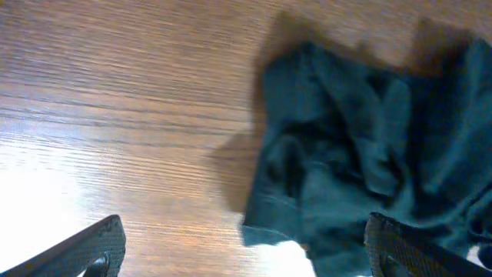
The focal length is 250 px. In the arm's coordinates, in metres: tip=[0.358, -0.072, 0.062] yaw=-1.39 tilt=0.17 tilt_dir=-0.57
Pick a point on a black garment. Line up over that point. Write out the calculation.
Black garment: at (378, 143)
Spot straight below the gripper: (232, 154)
Error right in the picture: about 0.079 m
Error up in the picture: about 0.016 m
Picture right, in the arm's axes = (cos(yaw), sin(yaw)) = (cos(-1.39), sin(-1.39)) = (0.180, -0.984)
Picture up, in the arm's axes = (-sin(yaw), cos(yaw)) = (0.984, 0.180)
Move = error right * picture right + error up * picture up = 0.079 * (0.180, -0.984) + 0.016 * (0.984, 0.180) = (0.030, -0.075) m
Goal = tip + move = (0.358, -0.072) + (0.030, -0.075) = (0.388, -0.147) m
Distance to move = sqrt(0.030^2 + (-0.075)^2) = 0.081 m
Lined up already (within 0.02 m)? 0.081 >= 0.02, so no
